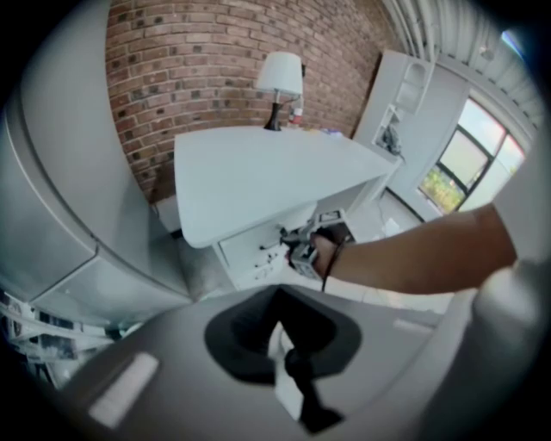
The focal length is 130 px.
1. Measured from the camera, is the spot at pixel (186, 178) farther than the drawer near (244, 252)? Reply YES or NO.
NO.
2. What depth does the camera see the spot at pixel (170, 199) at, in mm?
Estimated at 695mm.
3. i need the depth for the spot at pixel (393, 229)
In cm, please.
That's 137.4cm.
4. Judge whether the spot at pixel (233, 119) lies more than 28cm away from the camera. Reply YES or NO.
YES.
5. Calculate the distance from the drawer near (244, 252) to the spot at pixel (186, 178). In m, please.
That's roughly 0.232m.
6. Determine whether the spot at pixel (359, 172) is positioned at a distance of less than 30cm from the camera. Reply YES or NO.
NO.
